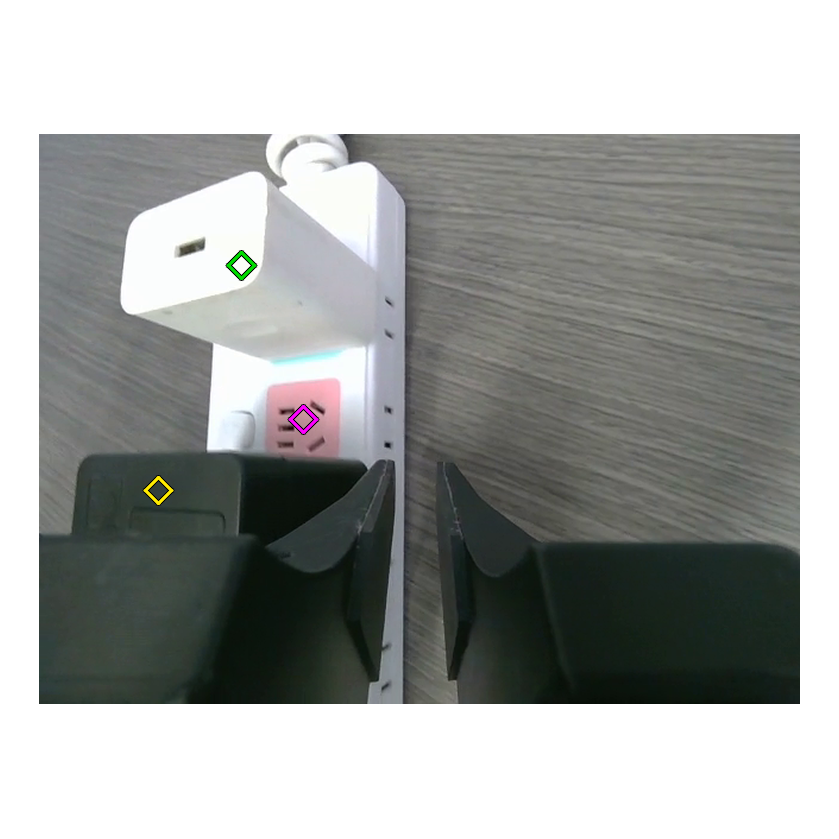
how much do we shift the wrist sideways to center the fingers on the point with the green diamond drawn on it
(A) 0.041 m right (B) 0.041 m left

(B) 0.041 m left

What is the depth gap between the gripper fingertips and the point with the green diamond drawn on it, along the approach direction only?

0.019 m

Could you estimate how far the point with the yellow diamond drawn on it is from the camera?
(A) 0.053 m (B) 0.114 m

(B) 0.114 m

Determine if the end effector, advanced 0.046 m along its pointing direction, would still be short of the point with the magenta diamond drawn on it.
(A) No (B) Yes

(A) No

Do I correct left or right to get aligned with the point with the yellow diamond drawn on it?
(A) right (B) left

(B) left

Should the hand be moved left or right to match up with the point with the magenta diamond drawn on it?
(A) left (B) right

(A) left

